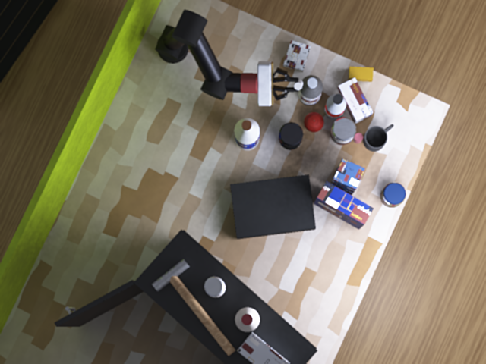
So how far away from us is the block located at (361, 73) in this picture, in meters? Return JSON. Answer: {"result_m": 4.37}
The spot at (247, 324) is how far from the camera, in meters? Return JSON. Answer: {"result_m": 3.61}
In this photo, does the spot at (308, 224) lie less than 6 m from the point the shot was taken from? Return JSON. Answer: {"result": true}
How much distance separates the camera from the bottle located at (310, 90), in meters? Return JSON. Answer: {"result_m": 4.22}
